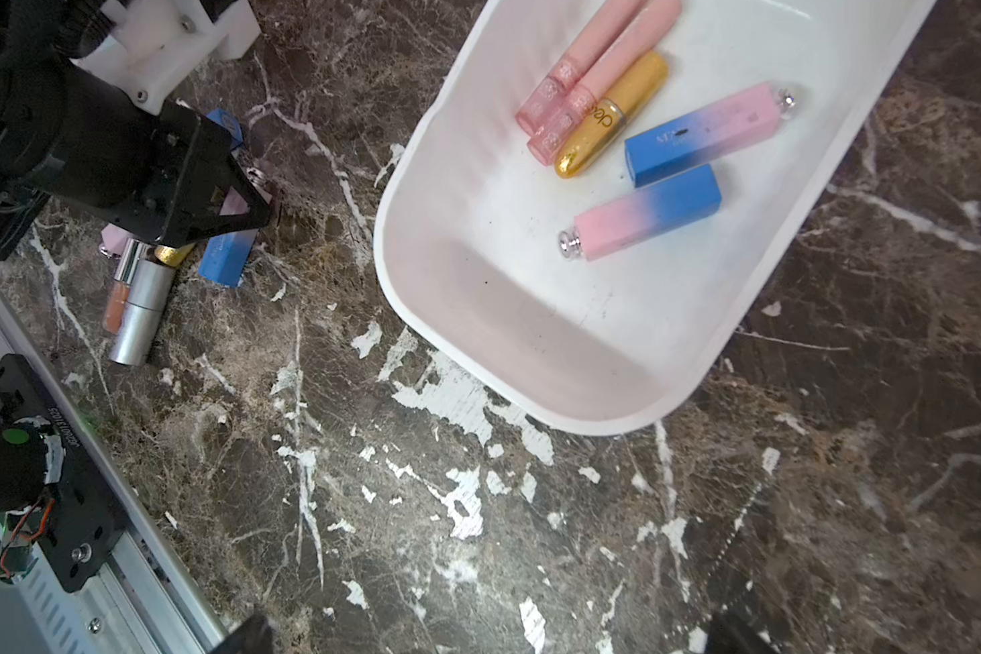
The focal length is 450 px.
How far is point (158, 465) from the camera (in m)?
0.338
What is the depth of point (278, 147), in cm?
33.5
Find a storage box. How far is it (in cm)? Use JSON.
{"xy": [511, 329], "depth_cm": 26.2}
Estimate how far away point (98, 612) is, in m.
0.336
